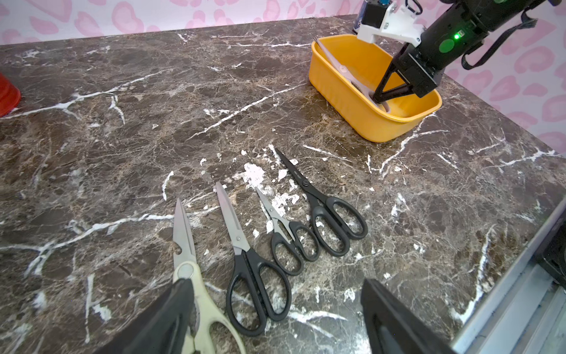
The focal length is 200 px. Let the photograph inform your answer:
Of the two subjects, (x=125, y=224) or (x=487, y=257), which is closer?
(x=125, y=224)

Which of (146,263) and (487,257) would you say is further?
(487,257)

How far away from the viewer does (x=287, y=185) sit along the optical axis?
0.946ft

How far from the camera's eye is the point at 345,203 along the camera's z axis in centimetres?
27.5

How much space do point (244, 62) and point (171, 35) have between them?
0.18 m

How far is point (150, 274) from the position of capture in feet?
0.68

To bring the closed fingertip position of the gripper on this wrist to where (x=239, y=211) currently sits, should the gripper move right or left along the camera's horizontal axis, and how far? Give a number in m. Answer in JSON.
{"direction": "left", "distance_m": 0.048}

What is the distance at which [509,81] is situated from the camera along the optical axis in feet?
1.73

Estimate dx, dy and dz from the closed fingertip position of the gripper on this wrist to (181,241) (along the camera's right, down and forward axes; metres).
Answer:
(-0.108, 0.019, 0.127)

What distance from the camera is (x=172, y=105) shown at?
13.38 inches

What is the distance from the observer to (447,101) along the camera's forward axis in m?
0.48

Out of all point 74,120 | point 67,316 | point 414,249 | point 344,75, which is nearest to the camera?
point 67,316

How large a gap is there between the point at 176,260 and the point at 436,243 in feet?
1.10

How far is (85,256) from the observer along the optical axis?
0.680 ft

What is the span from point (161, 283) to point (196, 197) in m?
0.10

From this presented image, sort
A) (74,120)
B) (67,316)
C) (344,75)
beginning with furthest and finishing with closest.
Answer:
(344,75), (74,120), (67,316)

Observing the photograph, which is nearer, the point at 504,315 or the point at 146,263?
the point at 146,263

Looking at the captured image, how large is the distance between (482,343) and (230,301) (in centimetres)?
28.0

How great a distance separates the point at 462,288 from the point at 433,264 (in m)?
0.04

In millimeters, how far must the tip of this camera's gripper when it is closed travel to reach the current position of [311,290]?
149

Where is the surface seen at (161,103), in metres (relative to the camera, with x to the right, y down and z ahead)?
(-0.198, -0.115, 0.338)

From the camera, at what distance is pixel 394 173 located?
0.33 meters

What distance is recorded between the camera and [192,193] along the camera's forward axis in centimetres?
26.1

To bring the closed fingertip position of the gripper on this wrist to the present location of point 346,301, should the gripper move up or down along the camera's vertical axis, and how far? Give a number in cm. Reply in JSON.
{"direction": "down", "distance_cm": 8.1}

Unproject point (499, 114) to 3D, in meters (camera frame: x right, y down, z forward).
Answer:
(0.542, -0.141, 0.481)

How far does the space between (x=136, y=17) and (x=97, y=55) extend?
143 millimetres

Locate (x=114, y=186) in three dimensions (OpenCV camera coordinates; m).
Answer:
(-0.206, 0.013, 0.251)
